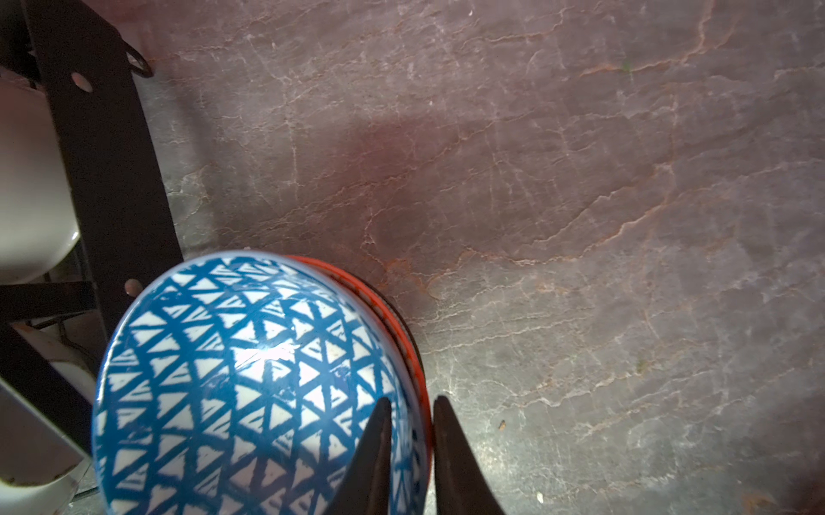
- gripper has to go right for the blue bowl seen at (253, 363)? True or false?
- False.
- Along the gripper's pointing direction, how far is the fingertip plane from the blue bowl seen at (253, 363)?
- Roughly 3.2 cm ahead of the tips.
